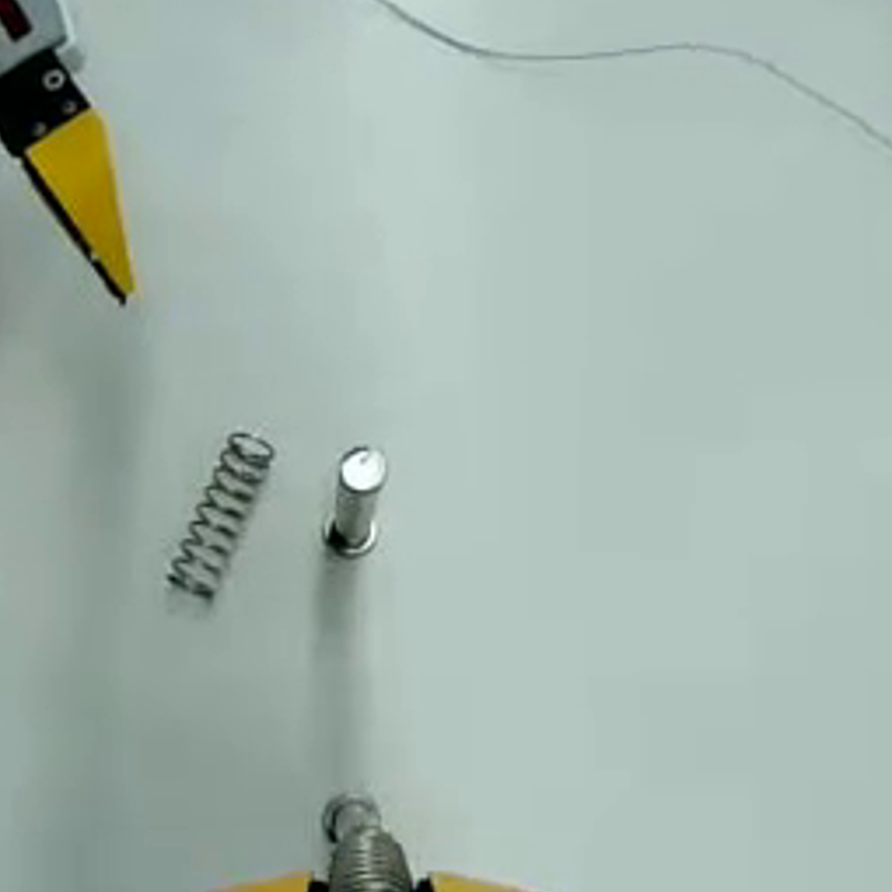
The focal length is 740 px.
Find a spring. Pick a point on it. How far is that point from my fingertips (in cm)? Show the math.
Where the fingertips would meet: pixel (394, 873), depth ≈ 12.5 cm
Spring: pixel (239, 473), depth ≈ 23.3 cm
Ahead = object depth − fingertip depth = 23.3 − 12.5 = 10.8 cm
Right of the fingertips ≈ -4.7 cm
Down from the fingertips ≈ -8.1 cm
Distance = √(ahead² + right² + down²) = √(10.8² + (-4.7)² + (-8.1)²) = 14.3 cm
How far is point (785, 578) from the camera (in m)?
0.244
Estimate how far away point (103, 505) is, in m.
0.228
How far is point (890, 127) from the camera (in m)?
0.341
